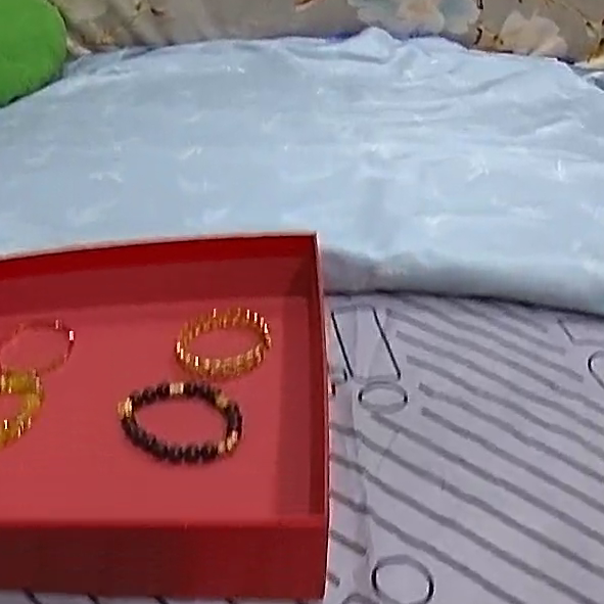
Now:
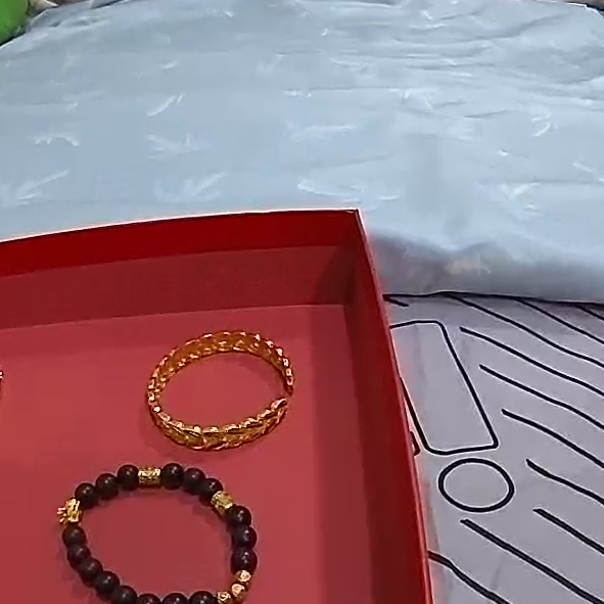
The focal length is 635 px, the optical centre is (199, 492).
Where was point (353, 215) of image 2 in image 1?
[312, 238]
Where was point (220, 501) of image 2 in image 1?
[220, 401]
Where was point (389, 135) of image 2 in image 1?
[352, 181]
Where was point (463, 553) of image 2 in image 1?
[370, 431]
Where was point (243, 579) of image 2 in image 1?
[233, 440]
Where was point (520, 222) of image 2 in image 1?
[433, 240]
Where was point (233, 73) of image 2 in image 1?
[241, 128]
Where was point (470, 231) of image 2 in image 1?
[394, 247]
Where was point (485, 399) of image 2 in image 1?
[397, 352]
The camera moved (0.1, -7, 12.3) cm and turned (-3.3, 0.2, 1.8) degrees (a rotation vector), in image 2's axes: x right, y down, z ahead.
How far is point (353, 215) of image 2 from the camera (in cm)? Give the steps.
Match in image 1: (312, 238)
Lens distortion: too large to triangulate
Depth by eye ≈ 23.5 cm
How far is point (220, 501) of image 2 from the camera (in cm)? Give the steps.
Match in image 1: (220, 401)
Lens distortion: small
Without the rotation = (220, 401) rotated by (3.3, -0.2, -1.8) degrees = (215, 363)
Parallax in y = 363 − 501 = -138 px
Pixels from centre = 363 − 492 = -129 px
Depth = (focal length × move down − pixels from centre × move ahead) ÷ parallax = (635 × (-7) − (-129) × 12.3) ÷ (-138) = (-4445 − (-1586.7)) ÷ (-138) = -2858.3 ÷ (-138) = 20.7 cm
